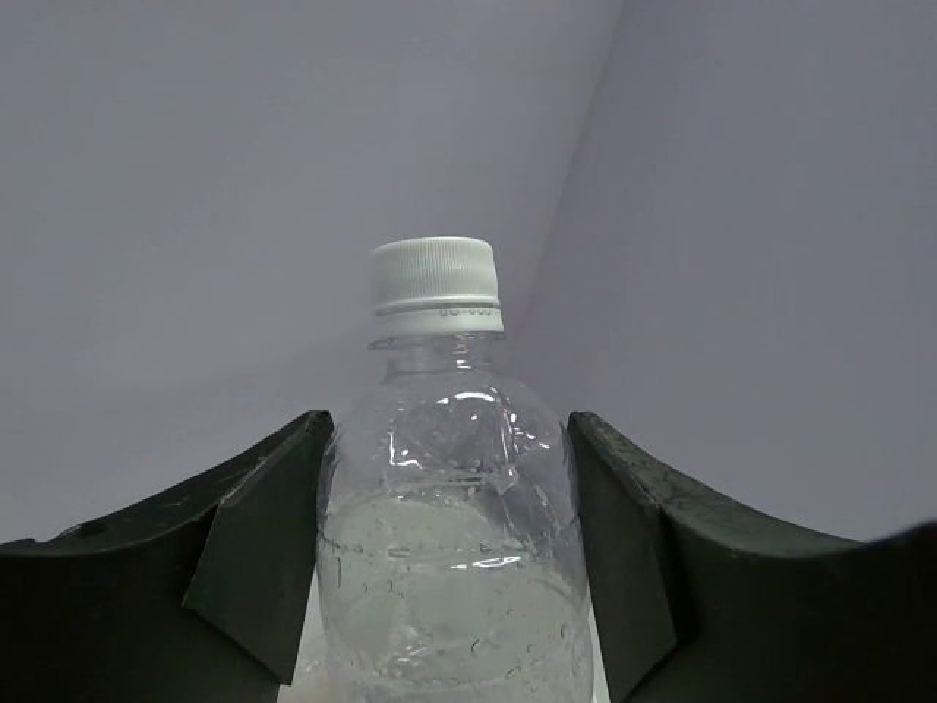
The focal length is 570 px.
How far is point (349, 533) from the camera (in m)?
0.120
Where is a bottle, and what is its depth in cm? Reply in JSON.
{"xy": [454, 589], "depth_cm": 11.7}
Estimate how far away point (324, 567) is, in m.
0.125
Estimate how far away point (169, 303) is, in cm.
40.1
